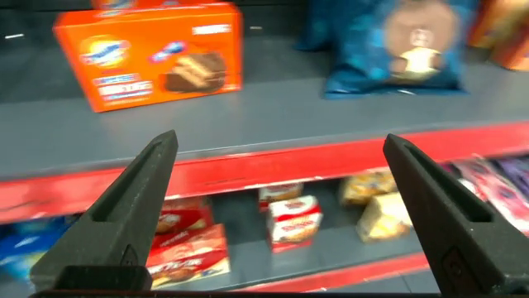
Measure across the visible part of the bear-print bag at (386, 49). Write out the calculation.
Actual span ≈ 15.6 cm
Edge pixels: (335, 49), (462, 49)
Apparent span = 462 - 335 = 127 px
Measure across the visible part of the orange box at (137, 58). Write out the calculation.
Actual span ≈ 18.7 cm
Edge pixels: (70, 62), (240, 52)
Apparent span = √((240 - 70)² + (62 - 52)²) = 170 px
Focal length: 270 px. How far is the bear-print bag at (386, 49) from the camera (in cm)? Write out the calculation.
Depth = focal length · actual span / apparent span = 270 · 15.6 / 127 = 33.2 cm
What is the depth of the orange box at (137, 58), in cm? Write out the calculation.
Depth = focal length · actual span / apparent span = 270 · 18.7 / 170 = 29.7 cm
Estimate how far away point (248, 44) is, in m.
0.493
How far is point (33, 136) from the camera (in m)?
0.295
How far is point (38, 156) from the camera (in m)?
0.273
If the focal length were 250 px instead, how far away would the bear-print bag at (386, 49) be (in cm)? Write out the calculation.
Depth = focal length · actual span / apparent span = 250 · 15.6 / 127 = 30.7 cm
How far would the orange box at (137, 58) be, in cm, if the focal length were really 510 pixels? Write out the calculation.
Depth = focal length · actual span / apparent span = 510 · 18.7 / 170 = 56.1 cm
